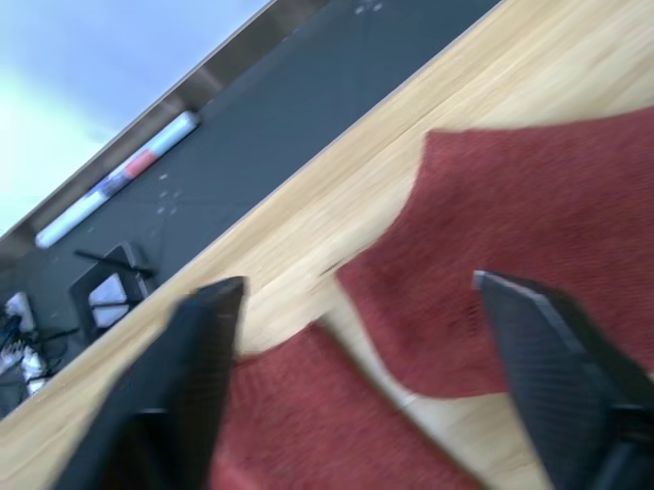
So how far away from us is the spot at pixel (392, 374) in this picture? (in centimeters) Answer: 13.4 cm
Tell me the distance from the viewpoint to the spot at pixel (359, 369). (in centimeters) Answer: 14.1 cm
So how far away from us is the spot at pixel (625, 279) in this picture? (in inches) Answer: 4.5 in
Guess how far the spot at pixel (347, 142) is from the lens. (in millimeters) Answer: 149 mm
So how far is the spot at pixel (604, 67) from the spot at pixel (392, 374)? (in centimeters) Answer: 11.7 cm
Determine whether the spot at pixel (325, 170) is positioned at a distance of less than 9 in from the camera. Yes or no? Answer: Yes
